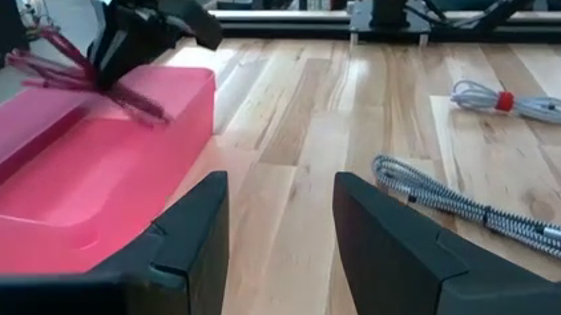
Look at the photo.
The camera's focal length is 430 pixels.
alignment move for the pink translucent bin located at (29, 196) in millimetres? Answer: Left by 211 millimeters / down by 140 millimeters.
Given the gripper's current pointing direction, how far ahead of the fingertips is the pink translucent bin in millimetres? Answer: About 240 millimeters.
